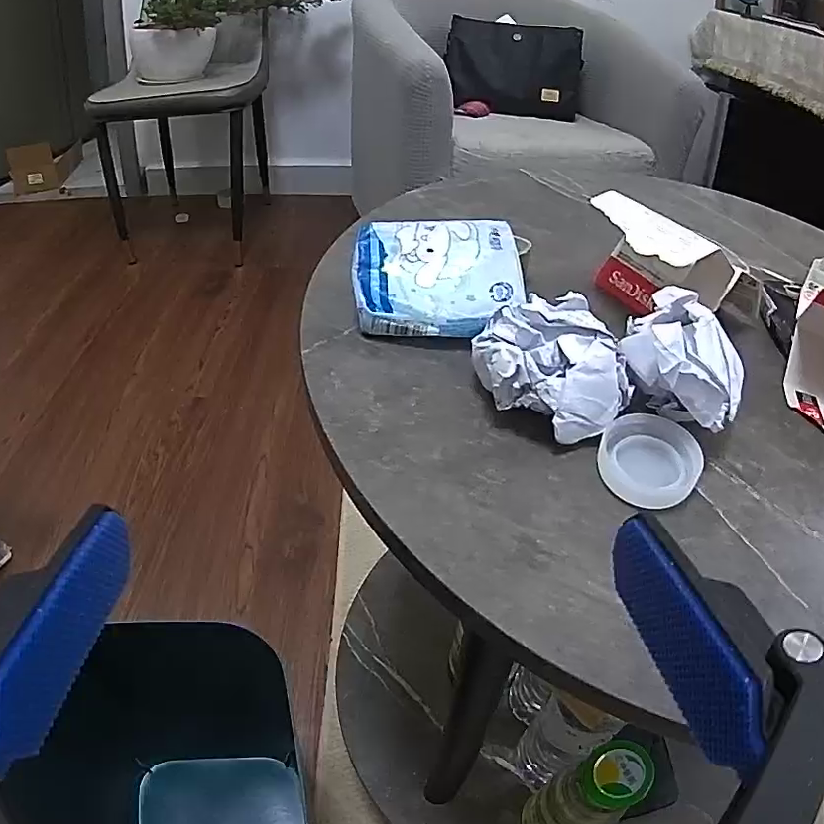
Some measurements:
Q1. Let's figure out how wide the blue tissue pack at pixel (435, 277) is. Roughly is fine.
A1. About 8 cm

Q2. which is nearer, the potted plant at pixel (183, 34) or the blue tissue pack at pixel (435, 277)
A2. The blue tissue pack

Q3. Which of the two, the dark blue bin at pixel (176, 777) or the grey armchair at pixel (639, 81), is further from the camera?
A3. The grey armchair

